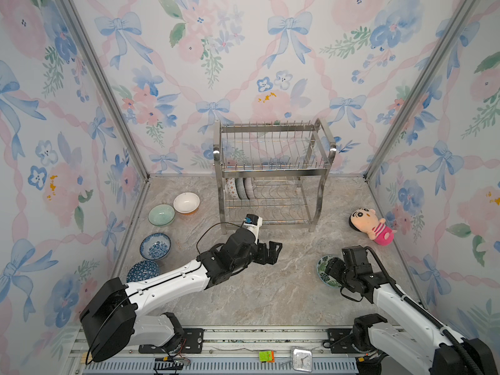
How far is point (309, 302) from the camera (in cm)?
83.7
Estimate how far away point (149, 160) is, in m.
1.192
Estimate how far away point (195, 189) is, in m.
1.176
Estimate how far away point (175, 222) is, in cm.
104.4
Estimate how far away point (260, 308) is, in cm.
81.9
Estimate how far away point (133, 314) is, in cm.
41.2
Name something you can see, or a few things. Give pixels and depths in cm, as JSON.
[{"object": "pale green bowl", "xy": [160, 215], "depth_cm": 103.9}]
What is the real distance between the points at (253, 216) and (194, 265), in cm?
23.1
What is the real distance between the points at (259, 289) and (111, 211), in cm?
67.3
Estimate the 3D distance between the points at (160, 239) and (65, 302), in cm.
35.1
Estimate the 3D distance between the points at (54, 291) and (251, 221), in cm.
58.9
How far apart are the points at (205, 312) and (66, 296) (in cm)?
43.0
